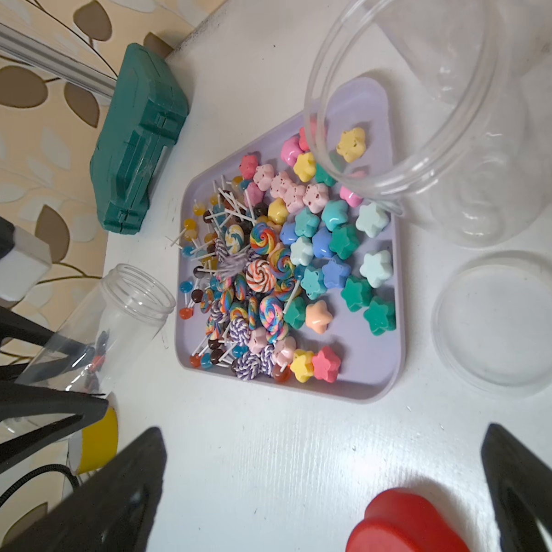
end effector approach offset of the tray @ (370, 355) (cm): 10.7
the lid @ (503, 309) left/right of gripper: right
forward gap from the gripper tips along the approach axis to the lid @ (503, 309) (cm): 7.9
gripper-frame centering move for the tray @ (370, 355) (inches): right 1.5 and down 2.3
